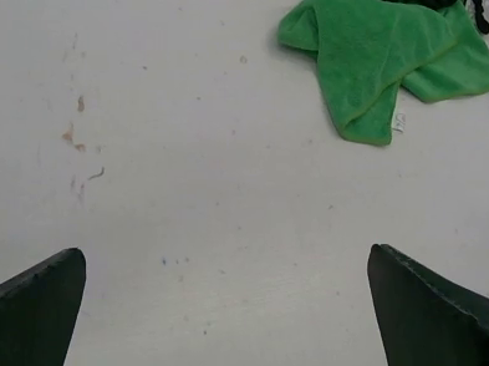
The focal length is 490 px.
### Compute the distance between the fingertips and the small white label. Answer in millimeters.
400 mm

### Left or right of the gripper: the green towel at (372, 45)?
Right

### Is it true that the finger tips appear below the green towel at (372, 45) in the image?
Yes

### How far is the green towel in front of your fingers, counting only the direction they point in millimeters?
337 mm

